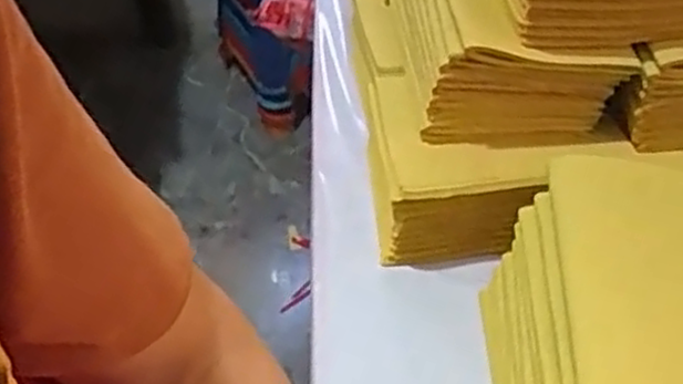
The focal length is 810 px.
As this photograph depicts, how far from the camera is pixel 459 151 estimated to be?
1.710 feet

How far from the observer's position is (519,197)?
50.0 cm

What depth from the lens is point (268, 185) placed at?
77.63 inches

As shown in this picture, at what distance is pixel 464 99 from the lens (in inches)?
19.72

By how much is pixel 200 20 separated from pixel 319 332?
1806mm

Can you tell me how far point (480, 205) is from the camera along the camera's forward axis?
50.5cm

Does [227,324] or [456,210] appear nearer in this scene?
[227,324]

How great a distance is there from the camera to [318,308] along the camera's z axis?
0.539m

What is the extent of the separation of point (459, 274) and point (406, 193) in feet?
0.254

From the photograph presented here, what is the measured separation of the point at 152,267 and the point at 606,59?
0.315m

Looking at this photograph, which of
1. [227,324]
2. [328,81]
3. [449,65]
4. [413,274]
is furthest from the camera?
[328,81]

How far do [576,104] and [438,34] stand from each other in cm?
9.9

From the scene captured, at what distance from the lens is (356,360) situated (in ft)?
1.692

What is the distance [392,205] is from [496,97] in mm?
94

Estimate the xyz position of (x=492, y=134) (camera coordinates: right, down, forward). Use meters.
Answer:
(0.100, -0.038, 0.524)

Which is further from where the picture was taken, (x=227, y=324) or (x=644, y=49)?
(x=644, y=49)

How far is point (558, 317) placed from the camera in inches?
15.97

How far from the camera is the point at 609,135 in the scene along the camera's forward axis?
526 mm

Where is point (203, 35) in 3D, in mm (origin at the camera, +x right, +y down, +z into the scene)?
(-359, -418, 2263)

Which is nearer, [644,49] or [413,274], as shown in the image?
[644,49]

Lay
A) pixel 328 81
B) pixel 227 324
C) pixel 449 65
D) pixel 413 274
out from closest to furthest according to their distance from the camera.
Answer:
pixel 227 324 → pixel 449 65 → pixel 413 274 → pixel 328 81

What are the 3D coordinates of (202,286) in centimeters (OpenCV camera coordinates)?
(-5.4, 3.7, 33.4)

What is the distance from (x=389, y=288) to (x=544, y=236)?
0.427 feet
